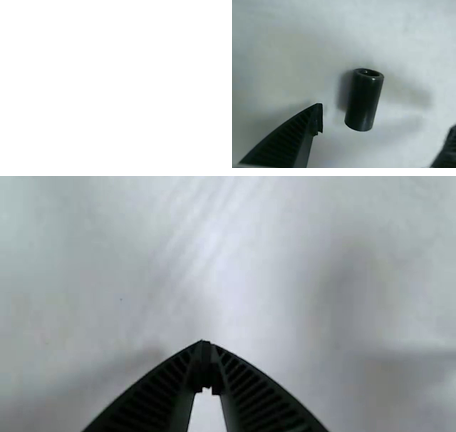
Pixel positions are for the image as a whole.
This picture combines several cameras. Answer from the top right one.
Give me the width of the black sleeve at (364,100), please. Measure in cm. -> Probably around 1.6 centimetres.
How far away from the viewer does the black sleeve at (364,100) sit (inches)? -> I'd estimate 4.2 inches.
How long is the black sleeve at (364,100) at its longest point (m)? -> Looks like 0.036 metres.
